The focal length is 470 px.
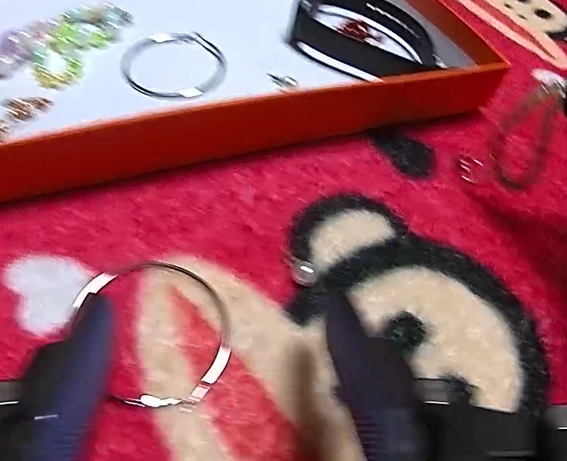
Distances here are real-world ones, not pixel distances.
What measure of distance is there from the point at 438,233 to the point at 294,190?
59 millimetres

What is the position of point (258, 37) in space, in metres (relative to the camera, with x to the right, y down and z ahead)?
(-0.012, -0.103, 0.236)

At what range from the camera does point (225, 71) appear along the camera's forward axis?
8.47 inches

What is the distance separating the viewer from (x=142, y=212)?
0.164m

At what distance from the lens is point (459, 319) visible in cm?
15.8

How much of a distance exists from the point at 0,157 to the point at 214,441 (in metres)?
0.113

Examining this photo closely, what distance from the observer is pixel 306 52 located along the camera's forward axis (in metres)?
0.235

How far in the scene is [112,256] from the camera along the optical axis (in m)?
0.151

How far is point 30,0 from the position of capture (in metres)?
0.234

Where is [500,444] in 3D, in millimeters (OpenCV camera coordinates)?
(39, 38, 71)

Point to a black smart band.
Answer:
(359,29)

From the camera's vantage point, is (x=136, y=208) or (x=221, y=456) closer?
(x=221, y=456)

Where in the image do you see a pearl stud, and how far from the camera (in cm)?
(303, 271), 15.8 cm

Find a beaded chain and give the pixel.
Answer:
(523, 136)

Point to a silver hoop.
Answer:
(173, 65)

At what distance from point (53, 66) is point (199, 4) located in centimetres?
9.6

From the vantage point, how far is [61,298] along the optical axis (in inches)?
5.46

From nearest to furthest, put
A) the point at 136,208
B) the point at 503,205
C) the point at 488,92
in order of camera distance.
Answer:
1. the point at 136,208
2. the point at 503,205
3. the point at 488,92

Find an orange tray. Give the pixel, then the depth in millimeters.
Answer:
[141, 144], 157 millimeters

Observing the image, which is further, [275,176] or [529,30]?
[529,30]

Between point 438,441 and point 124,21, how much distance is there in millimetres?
245

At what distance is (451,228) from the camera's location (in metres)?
0.181
